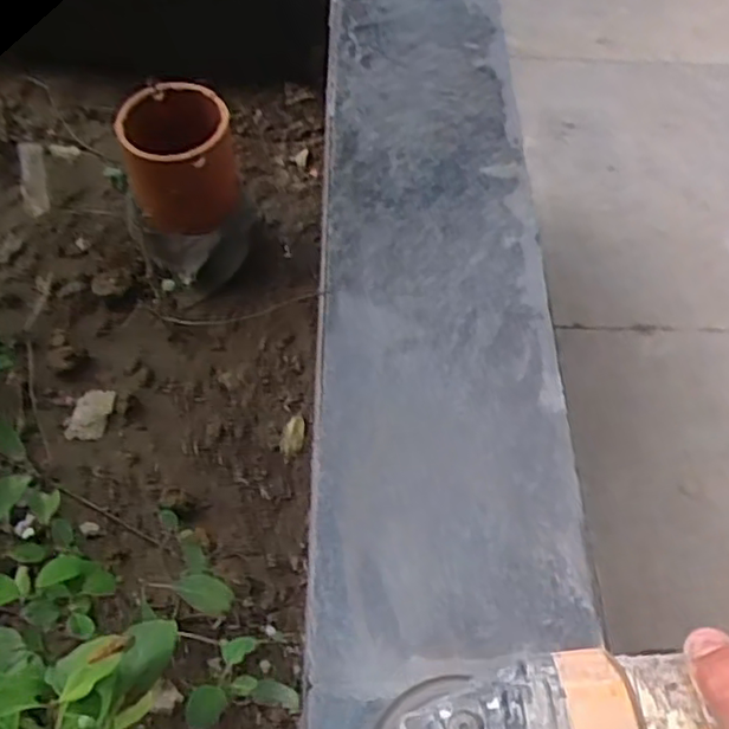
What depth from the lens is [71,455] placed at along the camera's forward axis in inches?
21.40

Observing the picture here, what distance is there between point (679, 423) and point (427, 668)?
2.158 feet

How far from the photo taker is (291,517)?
1.745ft

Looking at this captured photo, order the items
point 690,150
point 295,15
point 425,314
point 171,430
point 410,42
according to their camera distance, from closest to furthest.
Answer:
point 425,314
point 171,430
point 410,42
point 295,15
point 690,150

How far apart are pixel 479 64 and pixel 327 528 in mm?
442

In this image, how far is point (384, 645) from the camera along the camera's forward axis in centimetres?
38.7

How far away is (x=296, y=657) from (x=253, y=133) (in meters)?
0.512

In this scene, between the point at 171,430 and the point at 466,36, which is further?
the point at 466,36

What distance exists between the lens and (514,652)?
1.278 ft

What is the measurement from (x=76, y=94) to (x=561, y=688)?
71.7cm

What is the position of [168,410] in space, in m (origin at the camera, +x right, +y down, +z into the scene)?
(-0.147, 0.034, 0.574)

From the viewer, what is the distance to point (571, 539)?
42.3 cm

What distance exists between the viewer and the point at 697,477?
0.887 metres

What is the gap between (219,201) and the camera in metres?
0.603

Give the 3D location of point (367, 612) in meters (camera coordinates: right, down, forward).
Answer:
(0.002, 0.128, 0.395)

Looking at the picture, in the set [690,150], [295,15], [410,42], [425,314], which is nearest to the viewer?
[425,314]

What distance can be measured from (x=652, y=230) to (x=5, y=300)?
0.883 meters

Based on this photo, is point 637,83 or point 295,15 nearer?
point 295,15

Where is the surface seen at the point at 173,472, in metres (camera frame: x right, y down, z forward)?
(-0.136, 0.077, 0.543)

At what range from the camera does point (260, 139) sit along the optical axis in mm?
761

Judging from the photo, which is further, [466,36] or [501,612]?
[466,36]

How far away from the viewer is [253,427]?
0.570m

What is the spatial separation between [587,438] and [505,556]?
1.796ft
